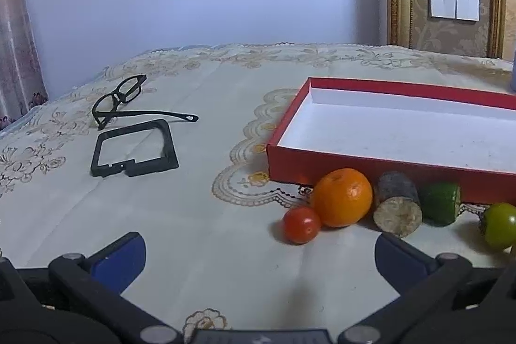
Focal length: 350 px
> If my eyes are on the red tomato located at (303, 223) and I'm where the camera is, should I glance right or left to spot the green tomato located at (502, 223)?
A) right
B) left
A) right
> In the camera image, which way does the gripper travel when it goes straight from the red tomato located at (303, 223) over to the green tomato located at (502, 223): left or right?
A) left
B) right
B) right
